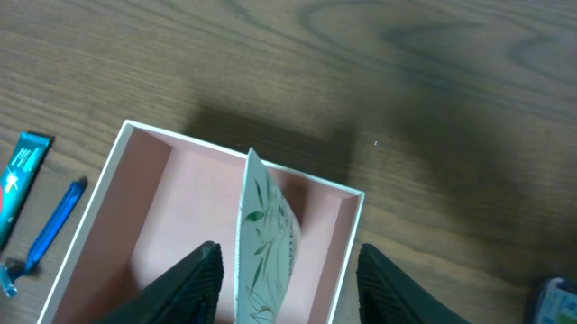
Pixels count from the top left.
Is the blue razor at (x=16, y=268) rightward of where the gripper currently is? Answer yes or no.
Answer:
No.
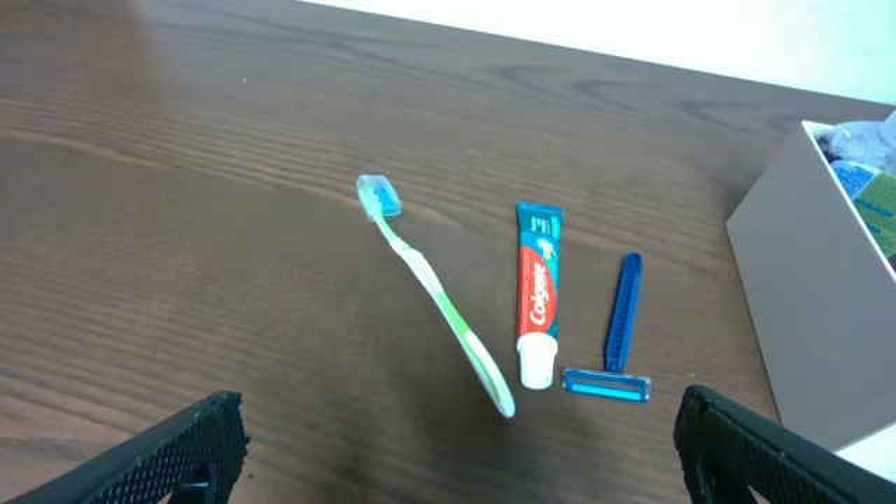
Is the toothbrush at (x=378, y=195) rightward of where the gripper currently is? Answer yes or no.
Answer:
No.
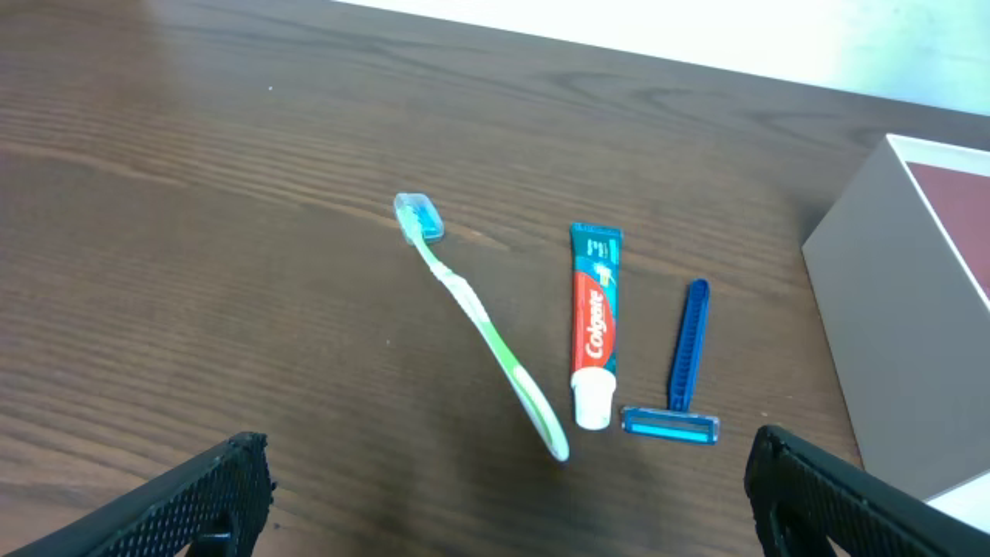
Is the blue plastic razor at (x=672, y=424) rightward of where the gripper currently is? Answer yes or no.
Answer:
Yes.
